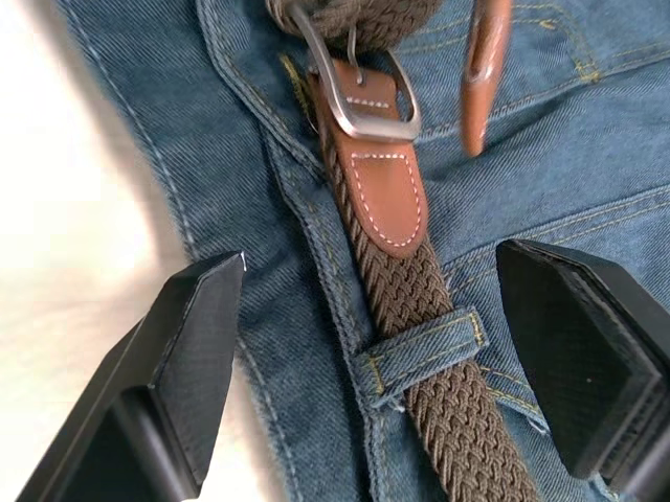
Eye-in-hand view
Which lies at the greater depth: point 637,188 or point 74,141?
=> point 637,188
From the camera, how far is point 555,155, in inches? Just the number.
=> 6.1
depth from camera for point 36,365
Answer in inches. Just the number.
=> 3.6
